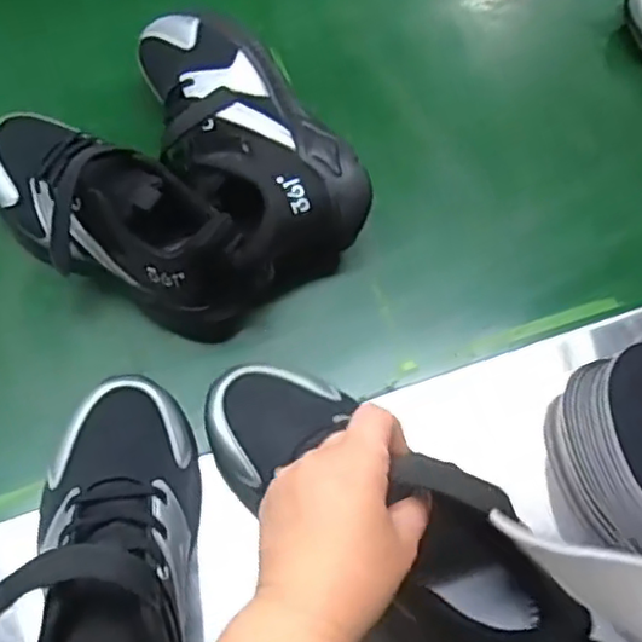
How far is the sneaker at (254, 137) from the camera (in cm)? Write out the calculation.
Edges: (159, 16), (333, 257)
Physical span parallel to the image plane: about 22.1 cm
Span in the image = sqrt((333 - 159)^2 + (257 - 16)^2) = 297 px
Focal length: about 770 px
Distance from the camera = focal length * physical span / span in the image = 770 * 22.1 / 297 = 57.3 cm
